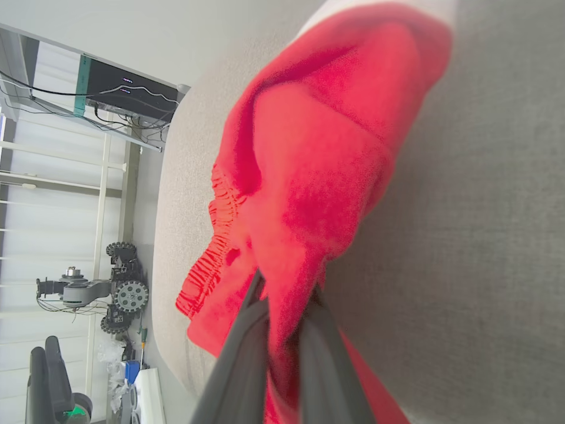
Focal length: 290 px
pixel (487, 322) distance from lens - 10.4cm
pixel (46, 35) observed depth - 75.8cm
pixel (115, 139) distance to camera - 230.1cm
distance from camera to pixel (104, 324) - 191.5cm
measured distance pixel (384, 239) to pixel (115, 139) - 262.3cm
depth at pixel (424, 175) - 13.3cm
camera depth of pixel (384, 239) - 14.4cm
